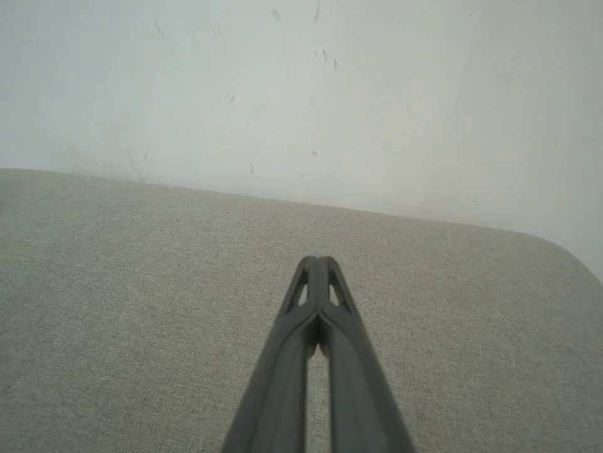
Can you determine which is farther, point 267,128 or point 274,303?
point 267,128

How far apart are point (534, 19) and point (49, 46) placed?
807mm

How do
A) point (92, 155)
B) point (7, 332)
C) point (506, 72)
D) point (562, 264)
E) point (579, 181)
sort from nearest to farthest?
1. point (7, 332)
2. point (562, 264)
3. point (506, 72)
4. point (579, 181)
5. point (92, 155)

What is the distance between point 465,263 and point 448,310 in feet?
0.328

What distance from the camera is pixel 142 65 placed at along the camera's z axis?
555mm

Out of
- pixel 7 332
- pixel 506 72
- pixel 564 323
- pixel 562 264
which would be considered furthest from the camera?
pixel 506 72

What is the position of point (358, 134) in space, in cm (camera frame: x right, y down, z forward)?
(10.2, -16.3, 54.5)

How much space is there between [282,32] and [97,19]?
32.4cm

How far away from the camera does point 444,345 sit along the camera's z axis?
27.2 centimetres

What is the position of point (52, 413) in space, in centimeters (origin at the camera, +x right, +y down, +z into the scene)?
(-17.4, 13.0, 21.9)

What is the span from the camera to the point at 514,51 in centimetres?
42.7

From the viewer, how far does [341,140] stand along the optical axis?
21.93 inches

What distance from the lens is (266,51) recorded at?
0.502 meters

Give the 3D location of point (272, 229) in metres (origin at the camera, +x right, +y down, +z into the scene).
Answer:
(-0.037, 0.004, 0.412)

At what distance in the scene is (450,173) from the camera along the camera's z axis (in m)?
0.549

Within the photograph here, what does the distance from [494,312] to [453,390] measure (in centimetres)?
11.3

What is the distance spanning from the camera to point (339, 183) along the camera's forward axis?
1.987 feet

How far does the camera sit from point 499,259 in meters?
0.396

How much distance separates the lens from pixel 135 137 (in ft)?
2.099

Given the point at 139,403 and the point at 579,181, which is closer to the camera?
the point at 139,403

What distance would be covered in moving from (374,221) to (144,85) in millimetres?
482

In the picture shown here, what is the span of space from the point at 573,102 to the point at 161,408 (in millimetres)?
650
